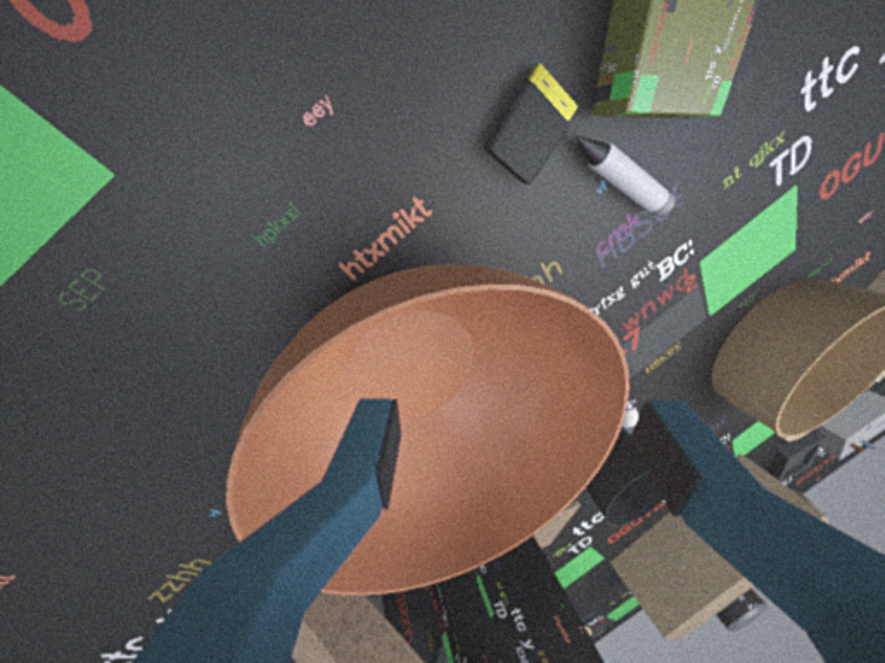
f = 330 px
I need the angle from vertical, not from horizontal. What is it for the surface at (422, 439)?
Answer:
~52°.
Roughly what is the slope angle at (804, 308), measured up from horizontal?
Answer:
~87°.
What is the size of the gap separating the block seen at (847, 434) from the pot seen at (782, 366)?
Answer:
~25.4 centimetres.
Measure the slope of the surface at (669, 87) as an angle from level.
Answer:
~0°.
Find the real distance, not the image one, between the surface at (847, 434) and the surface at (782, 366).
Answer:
~40.2 centimetres.
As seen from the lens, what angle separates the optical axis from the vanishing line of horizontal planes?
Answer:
~56°.
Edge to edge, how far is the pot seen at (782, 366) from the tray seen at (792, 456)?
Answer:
~22.3 centimetres.
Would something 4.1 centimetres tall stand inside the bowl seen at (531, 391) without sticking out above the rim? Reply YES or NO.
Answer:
YES.
